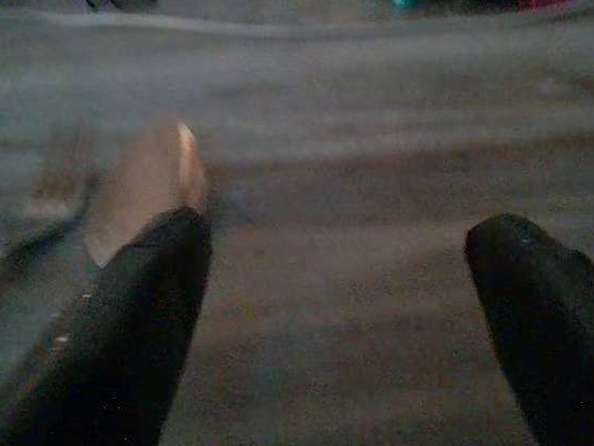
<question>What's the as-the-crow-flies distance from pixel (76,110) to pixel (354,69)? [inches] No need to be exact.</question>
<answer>6 inches.</answer>
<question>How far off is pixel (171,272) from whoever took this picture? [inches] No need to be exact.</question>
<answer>3 inches.</answer>
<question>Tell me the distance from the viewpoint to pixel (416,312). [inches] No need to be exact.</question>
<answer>5 inches.</answer>
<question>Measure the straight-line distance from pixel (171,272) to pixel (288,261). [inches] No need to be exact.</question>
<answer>3 inches.</answer>
